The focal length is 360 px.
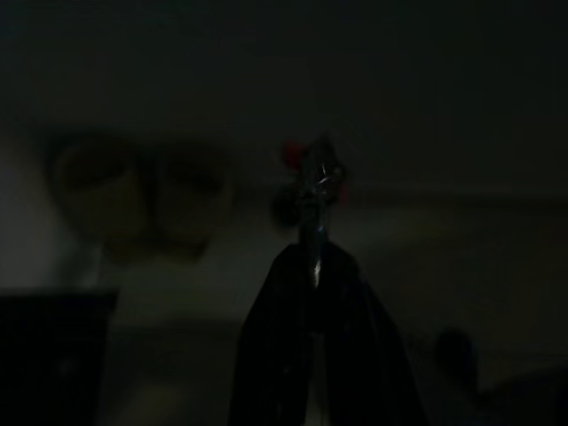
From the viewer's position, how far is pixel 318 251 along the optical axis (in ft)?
0.310

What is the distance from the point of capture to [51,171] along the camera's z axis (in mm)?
487

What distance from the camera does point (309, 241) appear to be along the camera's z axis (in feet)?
0.327

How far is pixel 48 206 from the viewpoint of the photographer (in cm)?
48.9

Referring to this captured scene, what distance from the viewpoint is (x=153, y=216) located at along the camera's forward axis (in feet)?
1.774
